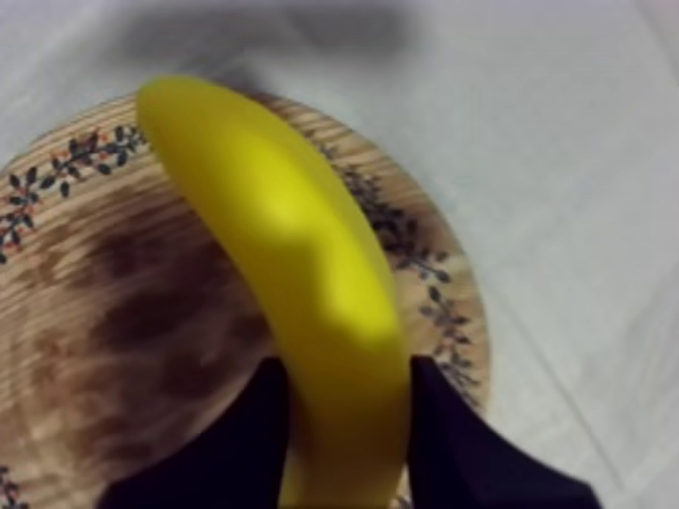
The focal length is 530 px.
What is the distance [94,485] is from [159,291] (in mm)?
118

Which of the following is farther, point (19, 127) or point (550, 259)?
point (550, 259)

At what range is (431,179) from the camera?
268 millimetres

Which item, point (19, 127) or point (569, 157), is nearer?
point (19, 127)

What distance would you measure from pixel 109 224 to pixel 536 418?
0.876ft

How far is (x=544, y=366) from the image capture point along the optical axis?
296 mm

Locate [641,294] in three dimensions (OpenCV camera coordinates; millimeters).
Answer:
(198, 26, 305)

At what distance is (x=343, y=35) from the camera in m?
0.250

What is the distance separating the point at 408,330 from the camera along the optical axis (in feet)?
0.876

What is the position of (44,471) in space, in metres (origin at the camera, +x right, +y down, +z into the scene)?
(-0.164, 0.119, 0.239)

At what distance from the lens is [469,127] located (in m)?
0.269

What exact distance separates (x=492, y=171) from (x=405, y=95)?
6.3 cm

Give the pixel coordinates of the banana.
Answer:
[290, 259]

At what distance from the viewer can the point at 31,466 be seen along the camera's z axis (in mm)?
237

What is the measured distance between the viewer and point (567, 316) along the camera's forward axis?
295 millimetres

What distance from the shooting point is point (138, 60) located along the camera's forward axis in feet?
0.763

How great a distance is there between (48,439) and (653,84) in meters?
0.424
